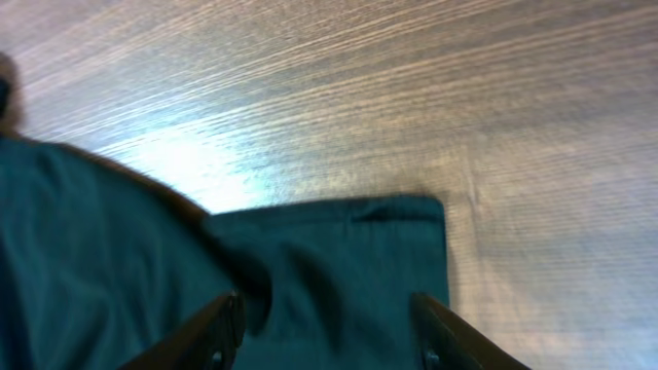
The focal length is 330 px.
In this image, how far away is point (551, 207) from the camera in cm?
14.9

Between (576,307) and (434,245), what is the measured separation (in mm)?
66

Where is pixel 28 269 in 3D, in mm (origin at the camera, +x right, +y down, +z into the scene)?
(-240, 69, 266)

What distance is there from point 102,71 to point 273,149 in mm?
146

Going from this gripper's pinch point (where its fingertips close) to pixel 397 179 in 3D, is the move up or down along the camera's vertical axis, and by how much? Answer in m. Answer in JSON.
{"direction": "up", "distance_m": 0.037}

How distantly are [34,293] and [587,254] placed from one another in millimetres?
374

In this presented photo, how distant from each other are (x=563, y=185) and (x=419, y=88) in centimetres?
7.8

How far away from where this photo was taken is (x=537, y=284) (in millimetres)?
153

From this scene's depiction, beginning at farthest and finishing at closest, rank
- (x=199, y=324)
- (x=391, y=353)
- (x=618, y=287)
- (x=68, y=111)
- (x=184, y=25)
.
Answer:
(x=68, y=111), (x=184, y=25), (x=391, y=353), (x=618, y=287), (x=199, y=324)

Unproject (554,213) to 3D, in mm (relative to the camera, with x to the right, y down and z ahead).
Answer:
(103, 13, 149)

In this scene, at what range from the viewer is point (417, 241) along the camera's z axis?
6.63 inches

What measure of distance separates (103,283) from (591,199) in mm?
301

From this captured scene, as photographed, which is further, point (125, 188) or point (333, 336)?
point (125, 188)

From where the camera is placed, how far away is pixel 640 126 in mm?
138

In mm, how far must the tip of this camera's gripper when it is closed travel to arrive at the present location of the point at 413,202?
90

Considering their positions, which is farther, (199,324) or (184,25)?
(184,25)

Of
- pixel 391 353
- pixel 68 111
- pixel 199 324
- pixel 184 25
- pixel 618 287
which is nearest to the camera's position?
pixel 199 324

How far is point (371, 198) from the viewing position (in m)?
0.176

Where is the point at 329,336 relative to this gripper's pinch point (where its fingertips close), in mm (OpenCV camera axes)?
(2, 50, 91)

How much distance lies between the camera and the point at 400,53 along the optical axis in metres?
0.167

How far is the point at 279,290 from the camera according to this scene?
19.5cm

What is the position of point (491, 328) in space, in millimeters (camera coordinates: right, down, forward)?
(80, 70, 160)

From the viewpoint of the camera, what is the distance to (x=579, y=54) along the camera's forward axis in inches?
5.64

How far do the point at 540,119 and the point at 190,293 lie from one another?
0.219m

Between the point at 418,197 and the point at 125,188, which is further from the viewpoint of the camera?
the point at 125,188

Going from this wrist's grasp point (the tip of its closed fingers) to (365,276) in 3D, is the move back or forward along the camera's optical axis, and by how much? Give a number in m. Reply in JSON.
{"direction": "forward", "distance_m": 0.083}

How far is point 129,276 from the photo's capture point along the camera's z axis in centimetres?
23.1
